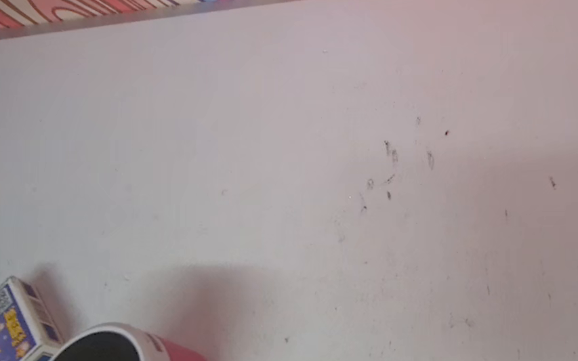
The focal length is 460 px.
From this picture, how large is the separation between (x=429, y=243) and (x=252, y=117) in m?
0.165

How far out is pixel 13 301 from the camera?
0.321 meters

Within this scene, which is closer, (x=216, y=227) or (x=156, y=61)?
(x=216, y=227)

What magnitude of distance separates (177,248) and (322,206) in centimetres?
9.7

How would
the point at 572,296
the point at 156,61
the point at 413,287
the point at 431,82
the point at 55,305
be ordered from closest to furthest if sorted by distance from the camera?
the point at 572,296 < the point at 413,287 < the point at 431,82 < the point at 55,305 < the point at 156,61

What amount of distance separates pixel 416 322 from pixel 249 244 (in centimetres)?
11.5

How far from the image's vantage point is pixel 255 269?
288 millimetres

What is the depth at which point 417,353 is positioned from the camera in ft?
0.746

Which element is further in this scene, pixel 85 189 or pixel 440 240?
pixel 85 189

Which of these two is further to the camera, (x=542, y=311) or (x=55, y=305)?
(x=55, y=305)

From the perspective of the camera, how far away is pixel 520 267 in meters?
0.225

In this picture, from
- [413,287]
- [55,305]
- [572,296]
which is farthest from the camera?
[55,305]

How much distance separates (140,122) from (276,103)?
0.114 meters

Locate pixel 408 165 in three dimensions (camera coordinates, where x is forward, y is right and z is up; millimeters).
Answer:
(280, 77, 9)

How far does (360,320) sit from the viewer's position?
0.248 metres

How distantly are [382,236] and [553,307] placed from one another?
99 millimetres

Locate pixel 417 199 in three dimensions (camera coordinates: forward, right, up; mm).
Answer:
(267, 79, -11)

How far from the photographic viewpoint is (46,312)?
0.327 m

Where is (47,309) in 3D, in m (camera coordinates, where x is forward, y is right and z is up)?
(0.333, -0.146, -0.075)

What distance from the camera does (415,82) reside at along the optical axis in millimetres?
310

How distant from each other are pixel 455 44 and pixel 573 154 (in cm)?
11.7

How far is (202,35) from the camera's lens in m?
0.422

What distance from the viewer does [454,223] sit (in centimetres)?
25.1
